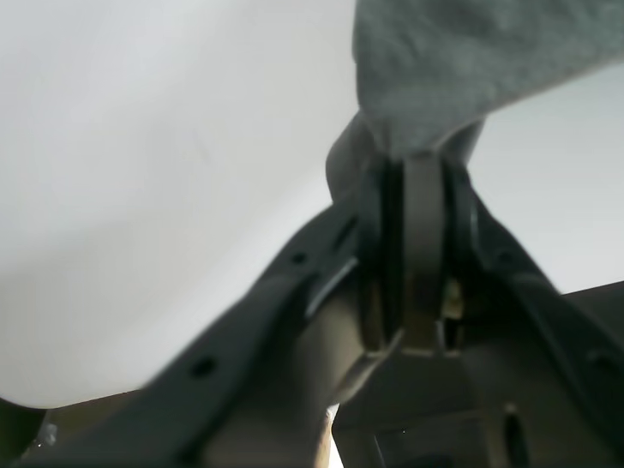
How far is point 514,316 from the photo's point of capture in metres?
0.072

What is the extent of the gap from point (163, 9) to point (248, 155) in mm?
73

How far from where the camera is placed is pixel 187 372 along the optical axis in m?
0.068

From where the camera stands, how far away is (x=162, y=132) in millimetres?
238

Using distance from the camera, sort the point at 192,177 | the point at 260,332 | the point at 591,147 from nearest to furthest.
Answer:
the point at 260,332
the point at 591,147
the point at 192,177

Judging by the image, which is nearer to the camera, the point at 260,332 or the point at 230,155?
the point at 260,332

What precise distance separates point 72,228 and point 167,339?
7.6cm

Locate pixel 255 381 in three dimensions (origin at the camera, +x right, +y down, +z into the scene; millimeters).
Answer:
(-7, 19, 65)

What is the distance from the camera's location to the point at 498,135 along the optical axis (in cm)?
18.5

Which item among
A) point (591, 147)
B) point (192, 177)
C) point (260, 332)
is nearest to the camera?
point (260, 332)

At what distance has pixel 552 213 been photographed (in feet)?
0.613

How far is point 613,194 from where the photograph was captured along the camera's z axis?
0.574ft

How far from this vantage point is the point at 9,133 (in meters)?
0.265

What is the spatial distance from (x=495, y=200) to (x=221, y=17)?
5.66 inches

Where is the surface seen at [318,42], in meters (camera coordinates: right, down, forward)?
(0.003, -0.082, 0.199)

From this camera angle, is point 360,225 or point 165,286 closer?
point 360,225

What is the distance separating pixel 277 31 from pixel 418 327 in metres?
0.155

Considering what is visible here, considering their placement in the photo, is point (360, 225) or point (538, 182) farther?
point (538, 182)

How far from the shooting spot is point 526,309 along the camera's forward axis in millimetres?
68

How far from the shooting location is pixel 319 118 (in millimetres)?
209

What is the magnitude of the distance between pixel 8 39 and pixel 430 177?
24.0 cm

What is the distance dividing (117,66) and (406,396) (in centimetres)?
53.4

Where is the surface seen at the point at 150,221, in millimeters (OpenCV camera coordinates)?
(-78, -7, 256)
